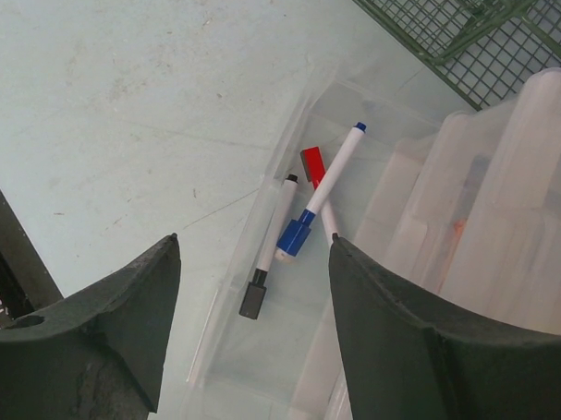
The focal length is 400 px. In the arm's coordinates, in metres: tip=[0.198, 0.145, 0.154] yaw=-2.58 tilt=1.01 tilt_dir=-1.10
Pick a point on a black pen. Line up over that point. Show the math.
Black pen: at (270, 245)
Spot straight below the gripper: (228, 243)
Gap right in the image ≈ 0.029 m
Gap up in the image ≈ -0.001 m
Image right, in the arm's axes = (cos(yaw), sin(yaw)) = (cos(-2.58), sin(-2.58)) = (-0.846, -0.533)
Image up, in the arm's axes = (-sin(yaw), cos(yaw)) = (0.533, -0.846)
Move = gap right × image right + gap up × image up = 0.029 × (-0.846, -0.533) + (-0.001) × (0.533, -0.846) = (-0.025, -0.015) m
Target = tip + move = (0.198, 0.145) + (-0.025, -0.015) = (0.173, 0.130) m
Length of the move = √((-0.025)² + (-0.015)²) = 0.029 m
Lined up before the move (within 0.02 m)? 0.029 ≥ 0.02, so no
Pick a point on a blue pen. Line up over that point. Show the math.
Blue pen: at (323, 189)
Spot straight below the gripper: (228, 243)
Gap right in the image ≈ 0.063 m
Gap up in the image ≈ 0.037 m
Image right, in the arm's axes = (cos(yaw), sin(yaw)) = (cos(-2.58), sin(-2.58)) = (-0.846, -0.533)
Image up, in the arm's axes = (-sin(yaw), cos(yaw)) = (0.533, -0.846)
Move = gap right × image right + gap up × image up = 0.063 × (-0.846, -0.533) + 0.037 × (0.533, -0.846) = (-0.034, -0.065) m
Target = tip + move = (0.198, 0.145) + (-0.034, -0.065) = (0.164, 0.080) m
Length of the move = √((-0.034)² + (-0.065)²) = 0.073 m
Lined up before the move (within 0.02 m)? 0.073 ≥ 0.02, so no
